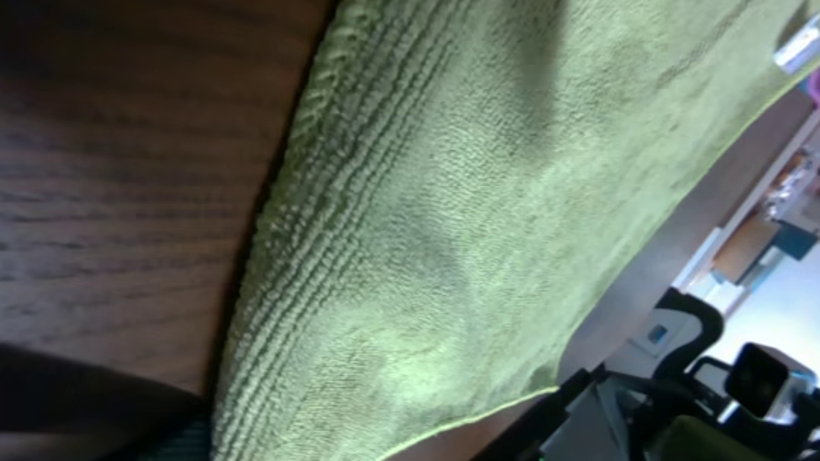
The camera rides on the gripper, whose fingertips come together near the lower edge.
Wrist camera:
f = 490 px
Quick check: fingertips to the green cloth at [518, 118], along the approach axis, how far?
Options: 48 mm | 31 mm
48 mm
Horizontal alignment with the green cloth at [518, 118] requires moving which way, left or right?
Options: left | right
right
